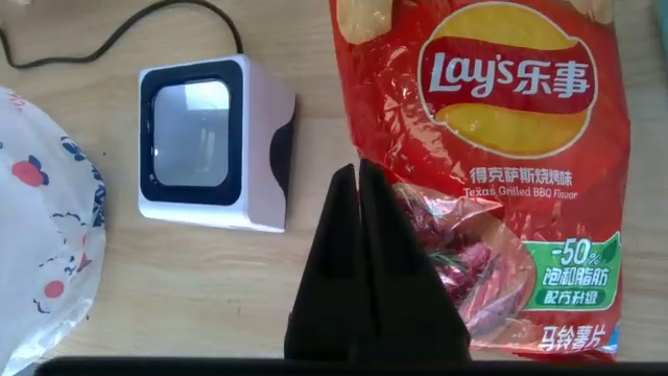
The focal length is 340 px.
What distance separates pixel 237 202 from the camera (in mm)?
212

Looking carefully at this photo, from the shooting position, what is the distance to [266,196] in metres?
0.229

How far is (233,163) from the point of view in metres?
0.214

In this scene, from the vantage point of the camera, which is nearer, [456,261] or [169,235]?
[456,261]

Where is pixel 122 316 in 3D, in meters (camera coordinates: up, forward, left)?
(-0.119, 0.311, 0.194)

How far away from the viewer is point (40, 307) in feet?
0.835

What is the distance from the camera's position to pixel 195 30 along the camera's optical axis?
325 mm

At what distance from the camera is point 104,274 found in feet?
1.054

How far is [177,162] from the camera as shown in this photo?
23.0 centimetres

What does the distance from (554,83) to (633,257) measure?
12.1cm

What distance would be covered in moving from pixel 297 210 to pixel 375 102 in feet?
0.399

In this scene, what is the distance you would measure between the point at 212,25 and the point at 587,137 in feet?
1.017

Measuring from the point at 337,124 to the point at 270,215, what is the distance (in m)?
0.087

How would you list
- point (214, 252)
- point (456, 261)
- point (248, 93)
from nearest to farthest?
point (456, 261) → point (248, 93) → point (214, 252)

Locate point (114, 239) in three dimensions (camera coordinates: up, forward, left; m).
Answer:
(-0.050, 0.324, 0.211)

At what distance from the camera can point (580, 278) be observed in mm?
163

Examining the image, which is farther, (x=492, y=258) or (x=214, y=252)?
(x=214, y=252)

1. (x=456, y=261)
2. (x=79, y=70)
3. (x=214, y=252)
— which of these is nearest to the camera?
(x=456, y=261)

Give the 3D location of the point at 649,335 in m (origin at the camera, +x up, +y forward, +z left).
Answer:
(-0.085, 0.193, -0.180)

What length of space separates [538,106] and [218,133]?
0.180 metres

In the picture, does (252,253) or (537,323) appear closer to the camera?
(537,323)

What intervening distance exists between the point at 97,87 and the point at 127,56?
0.050m

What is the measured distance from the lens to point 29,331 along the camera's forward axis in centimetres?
25.2
